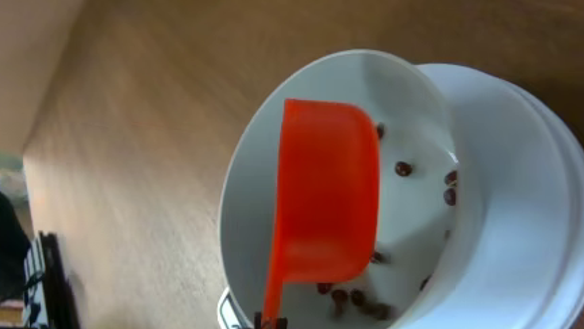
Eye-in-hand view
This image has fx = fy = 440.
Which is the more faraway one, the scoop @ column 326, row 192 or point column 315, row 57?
point column 315, row 57
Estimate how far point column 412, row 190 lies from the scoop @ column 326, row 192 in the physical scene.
approximately 9.8 centimeters
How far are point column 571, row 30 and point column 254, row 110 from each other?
approximately 22.4 centimeters
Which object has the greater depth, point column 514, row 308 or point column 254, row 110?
point column 254, row 110
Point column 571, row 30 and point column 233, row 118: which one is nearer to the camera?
point column 571, row 30
